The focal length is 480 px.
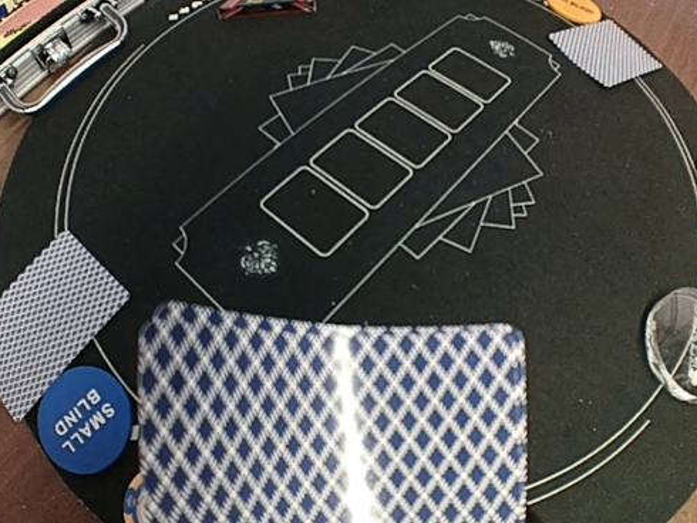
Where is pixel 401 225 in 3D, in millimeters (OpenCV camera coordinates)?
(26, -18, 230)

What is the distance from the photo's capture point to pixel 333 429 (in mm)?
67

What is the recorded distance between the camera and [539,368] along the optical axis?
0.20m

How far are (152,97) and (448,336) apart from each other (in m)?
0.27

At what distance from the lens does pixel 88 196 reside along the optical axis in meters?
0.24

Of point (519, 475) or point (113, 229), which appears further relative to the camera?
point (113, 229)

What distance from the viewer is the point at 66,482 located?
17.0 cm

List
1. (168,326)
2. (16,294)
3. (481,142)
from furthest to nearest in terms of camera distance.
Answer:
1. (481,142)
2. (16,294)
3. (168,326)

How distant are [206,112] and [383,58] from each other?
0.12 m

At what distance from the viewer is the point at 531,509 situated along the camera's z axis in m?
0.17

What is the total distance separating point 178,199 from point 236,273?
0.06m

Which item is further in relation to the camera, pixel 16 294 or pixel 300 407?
pixel 16 294

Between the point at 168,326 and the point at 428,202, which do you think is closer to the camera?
the point at 168,326

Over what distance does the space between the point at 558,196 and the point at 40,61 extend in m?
0.35

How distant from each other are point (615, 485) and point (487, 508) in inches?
6.07

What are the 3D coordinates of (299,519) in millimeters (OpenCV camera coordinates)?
(-7, 37, 62)

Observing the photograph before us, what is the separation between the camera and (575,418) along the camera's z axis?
0.19 meters

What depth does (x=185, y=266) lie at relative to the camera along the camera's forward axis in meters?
0.22

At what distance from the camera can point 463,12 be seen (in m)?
0.32

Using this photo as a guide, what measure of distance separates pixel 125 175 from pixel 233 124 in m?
0.07

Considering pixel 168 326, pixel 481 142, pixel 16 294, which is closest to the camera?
pixel 168 326

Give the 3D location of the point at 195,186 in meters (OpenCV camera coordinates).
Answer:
(-0.080, -0.039, 0.239)

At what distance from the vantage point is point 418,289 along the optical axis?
21.5 centimetres
